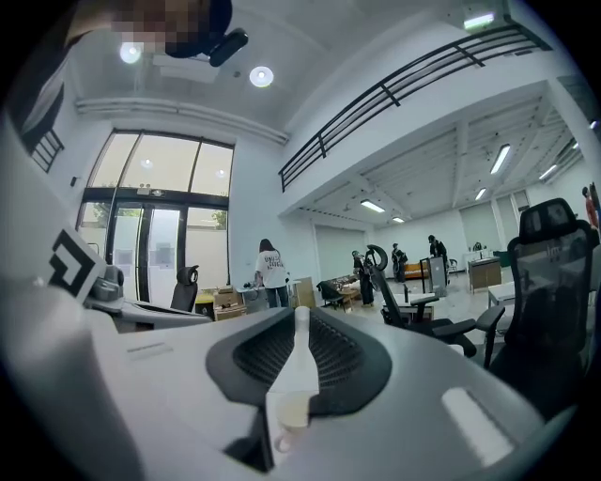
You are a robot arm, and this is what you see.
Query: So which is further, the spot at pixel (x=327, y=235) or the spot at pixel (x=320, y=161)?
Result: the spot at pixel (x=327, y=235)
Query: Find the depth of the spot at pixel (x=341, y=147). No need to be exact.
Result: 1.9 meters
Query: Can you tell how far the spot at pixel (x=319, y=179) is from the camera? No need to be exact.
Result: 2.3 meters
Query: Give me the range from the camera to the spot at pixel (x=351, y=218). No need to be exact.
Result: 5.2 meters
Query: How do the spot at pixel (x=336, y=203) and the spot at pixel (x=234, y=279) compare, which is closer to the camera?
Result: the spot at pixel (x=234, y=279)
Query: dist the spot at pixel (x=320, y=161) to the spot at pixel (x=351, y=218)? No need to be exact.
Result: 3.3 meters
